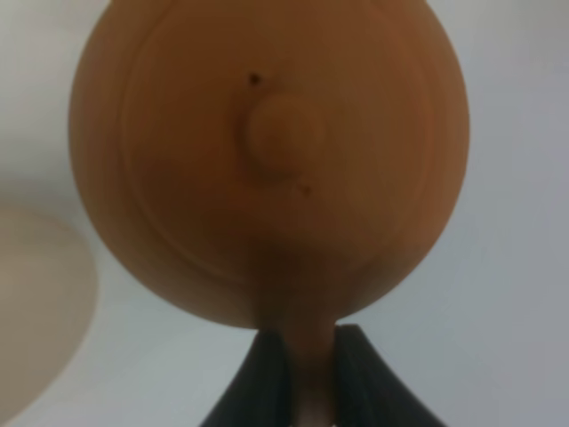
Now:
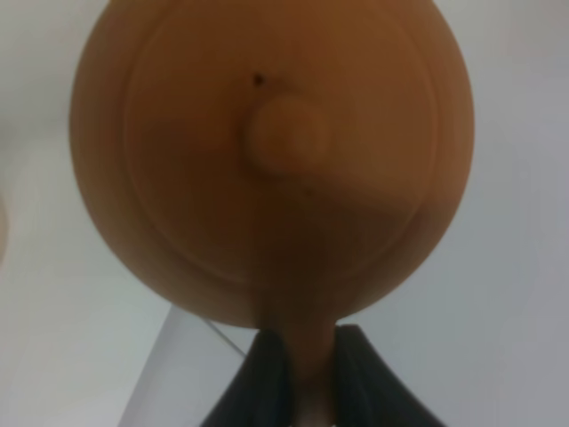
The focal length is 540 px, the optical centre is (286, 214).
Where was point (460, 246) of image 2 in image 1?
[534, 265]
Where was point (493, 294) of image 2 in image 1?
out of view
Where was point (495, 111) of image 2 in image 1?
[551, 123]
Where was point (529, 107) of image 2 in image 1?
out of view
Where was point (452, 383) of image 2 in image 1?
[546, 411]
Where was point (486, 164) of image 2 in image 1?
[550, 177]
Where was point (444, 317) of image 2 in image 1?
[527, 341]
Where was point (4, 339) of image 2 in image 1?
[96, 390]
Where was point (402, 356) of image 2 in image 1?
[488, 386]
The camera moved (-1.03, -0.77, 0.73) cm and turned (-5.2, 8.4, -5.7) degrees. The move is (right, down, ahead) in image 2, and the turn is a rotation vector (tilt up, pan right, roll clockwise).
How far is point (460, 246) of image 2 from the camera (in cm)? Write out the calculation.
Match in image 1: (534, 265)
Lens distortion: small
Without the rotation = (534, 265) rotated by (5.2, -8.4, 5.7) degrees = (439, 234)
Shift in x = 439 - 460 = -21 px
Pixels from centre = 439 - 286 = 153 px
Depth = (focal length * move right - pixels from centre * move ahead) / shift = (540 * (-1.03) - 153 * 0.73) / (-21) = (-556.2 - 111.69) / (-21) = -667.89 / (-21) = 31.8 cm
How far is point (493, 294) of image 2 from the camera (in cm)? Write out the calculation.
Match in image 1: out of view, so can't triangulate
Estimated depth: about 30.4 cm
